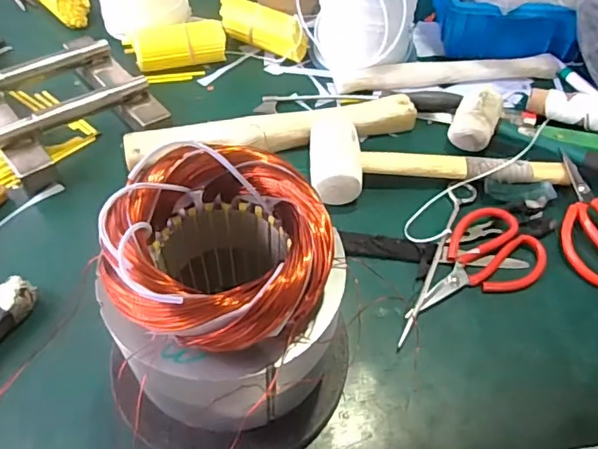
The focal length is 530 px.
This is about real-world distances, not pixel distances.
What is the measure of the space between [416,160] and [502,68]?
0.241 meters

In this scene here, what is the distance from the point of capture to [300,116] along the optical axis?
0.608 m

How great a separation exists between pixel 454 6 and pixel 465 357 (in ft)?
1.489

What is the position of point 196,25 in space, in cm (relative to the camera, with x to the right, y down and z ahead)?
(-13.1, -25.6, 68.9)

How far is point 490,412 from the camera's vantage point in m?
0.441

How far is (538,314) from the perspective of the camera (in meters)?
0.493

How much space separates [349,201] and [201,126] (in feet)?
0.619

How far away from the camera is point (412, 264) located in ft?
1.705

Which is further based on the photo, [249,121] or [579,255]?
[249,121]

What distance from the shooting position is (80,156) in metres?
0.601

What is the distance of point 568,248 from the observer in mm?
533

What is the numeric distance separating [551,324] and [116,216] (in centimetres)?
39.5

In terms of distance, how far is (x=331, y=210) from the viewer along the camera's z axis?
1.835ft

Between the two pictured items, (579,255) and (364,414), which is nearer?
(364,414)

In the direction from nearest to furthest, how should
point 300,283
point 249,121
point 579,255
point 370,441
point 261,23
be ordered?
point 300,283, point 370,441, point 579,255, point 249,121, point 261,23

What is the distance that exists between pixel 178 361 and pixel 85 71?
508mm

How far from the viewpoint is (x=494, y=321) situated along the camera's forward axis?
0.486 metres

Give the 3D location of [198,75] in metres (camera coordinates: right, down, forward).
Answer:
(-0.132, -0.194, 0.700)

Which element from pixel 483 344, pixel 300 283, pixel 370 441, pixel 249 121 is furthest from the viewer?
pixel 249 121

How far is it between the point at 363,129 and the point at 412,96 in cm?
8.5

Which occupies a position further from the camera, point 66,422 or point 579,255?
point 579,255

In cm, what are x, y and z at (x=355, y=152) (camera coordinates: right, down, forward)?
(6.1, -7.7, 57.1)

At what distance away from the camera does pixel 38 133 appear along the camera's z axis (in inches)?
22.56
